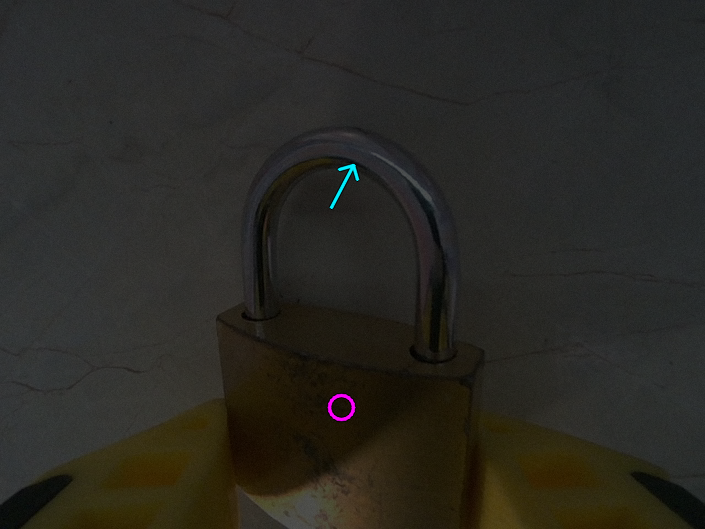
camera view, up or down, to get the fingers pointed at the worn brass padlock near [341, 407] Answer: up
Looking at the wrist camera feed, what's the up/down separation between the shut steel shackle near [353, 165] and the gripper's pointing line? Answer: up: 57 millimeters
